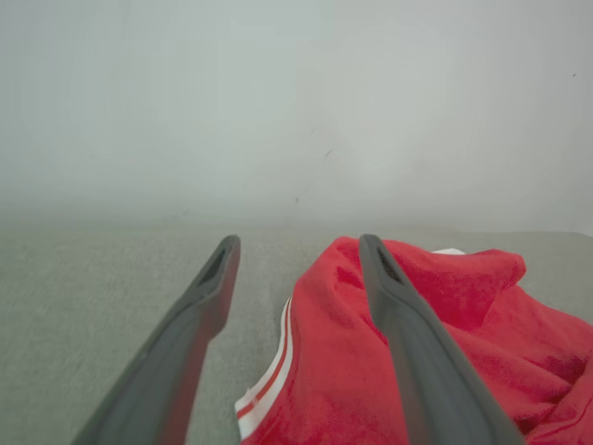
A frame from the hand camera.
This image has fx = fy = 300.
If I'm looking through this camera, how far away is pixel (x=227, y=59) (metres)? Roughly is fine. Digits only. 0.33
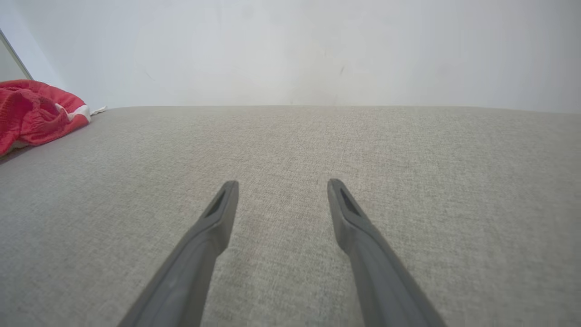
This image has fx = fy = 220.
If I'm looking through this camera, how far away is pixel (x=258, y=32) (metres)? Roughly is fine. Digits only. 0.46
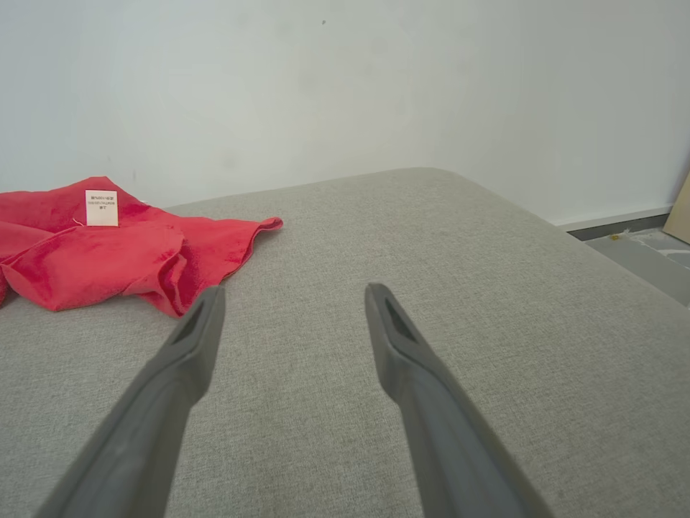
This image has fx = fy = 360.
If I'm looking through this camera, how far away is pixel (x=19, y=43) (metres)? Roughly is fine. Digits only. 0.45
